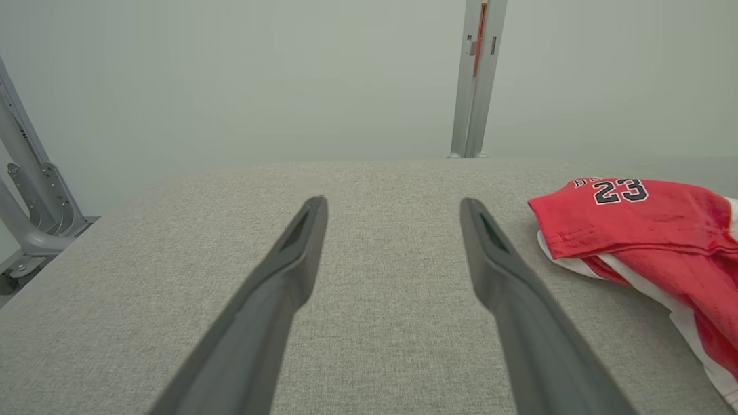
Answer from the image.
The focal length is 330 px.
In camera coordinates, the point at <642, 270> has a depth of 214 millimeters.
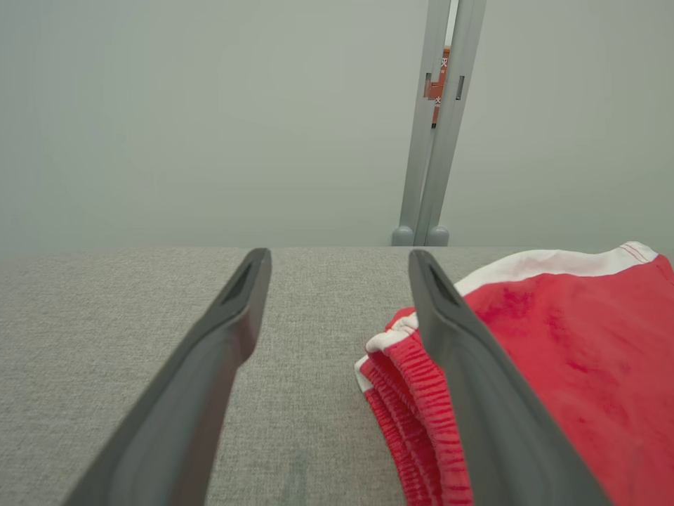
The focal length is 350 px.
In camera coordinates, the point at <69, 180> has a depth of 561 millimeters.
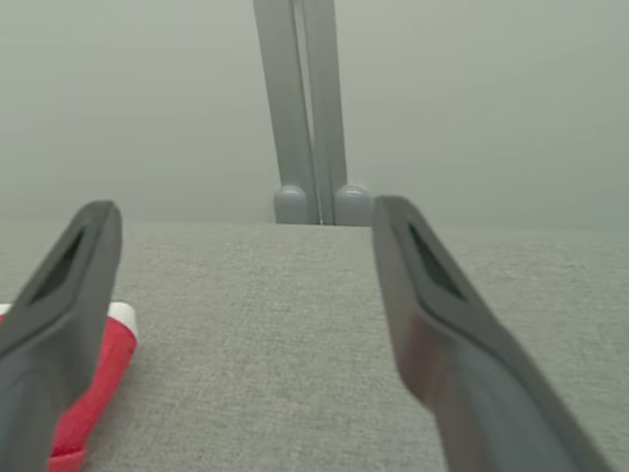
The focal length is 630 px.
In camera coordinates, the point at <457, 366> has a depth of 81 millimeters.
